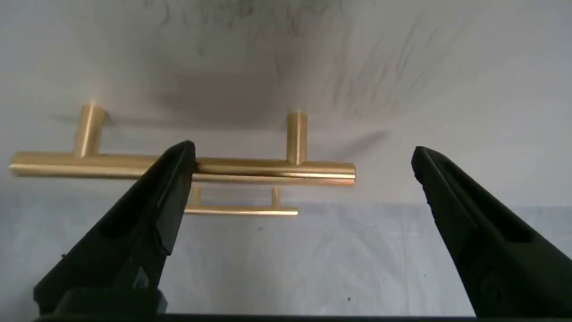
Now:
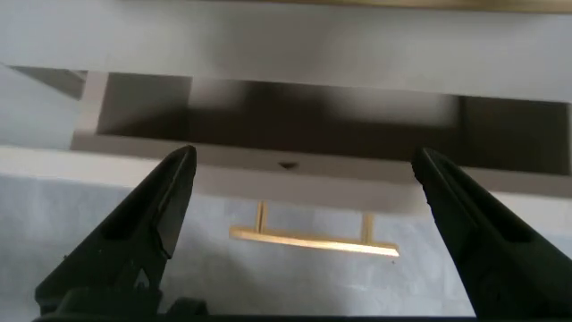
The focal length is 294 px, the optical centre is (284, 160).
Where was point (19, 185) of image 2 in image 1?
out of view
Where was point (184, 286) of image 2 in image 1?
out of view
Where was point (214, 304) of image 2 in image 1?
out of view
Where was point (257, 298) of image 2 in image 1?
out of view
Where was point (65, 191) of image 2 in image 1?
out of view
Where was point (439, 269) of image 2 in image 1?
[405, 304]
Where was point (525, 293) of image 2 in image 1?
on the gripper
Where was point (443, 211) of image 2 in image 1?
on the gripper
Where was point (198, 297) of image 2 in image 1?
out of view
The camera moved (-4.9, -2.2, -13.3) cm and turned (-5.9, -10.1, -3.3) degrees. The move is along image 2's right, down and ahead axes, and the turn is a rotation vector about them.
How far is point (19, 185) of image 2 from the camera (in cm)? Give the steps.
Match in image 1: out of view, so can't triangulate
Depth by eye: about 72.6 cm
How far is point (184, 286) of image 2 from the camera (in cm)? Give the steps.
Match in image 1: out of view, so can't triangulate
Depth by eye: about 65.1 cm
